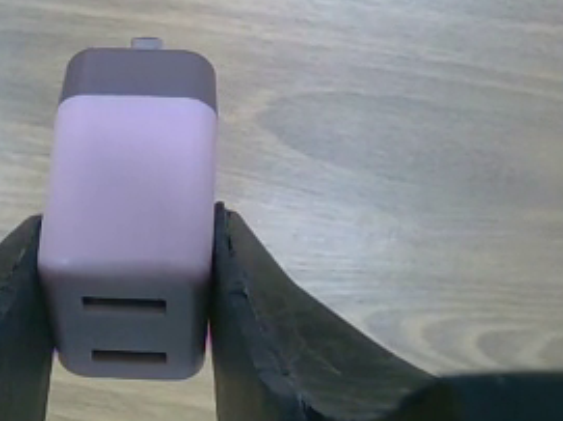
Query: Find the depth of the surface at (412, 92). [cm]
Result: Depth: 28.5 centimetres.
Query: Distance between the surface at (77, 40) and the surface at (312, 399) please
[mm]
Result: Approximately 217 millimetres.
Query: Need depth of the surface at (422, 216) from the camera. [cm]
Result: About 30.0 centimetres.
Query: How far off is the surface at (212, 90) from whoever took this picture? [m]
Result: Around 0.135 metres.
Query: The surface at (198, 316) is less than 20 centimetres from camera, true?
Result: yes
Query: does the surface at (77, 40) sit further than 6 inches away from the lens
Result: yes
